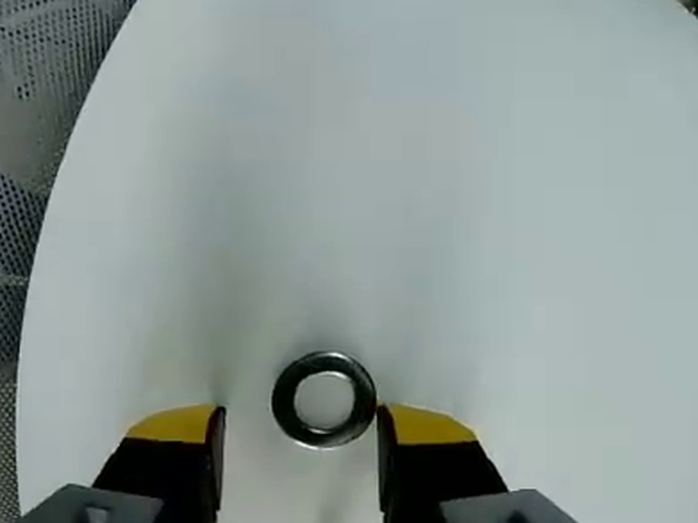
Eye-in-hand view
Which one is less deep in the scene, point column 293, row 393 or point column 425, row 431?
point column 425, row 431
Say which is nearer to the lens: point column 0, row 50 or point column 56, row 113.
point column 0, row 50
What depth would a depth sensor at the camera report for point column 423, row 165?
14 centimetres
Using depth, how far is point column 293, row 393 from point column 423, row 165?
10 centimetres
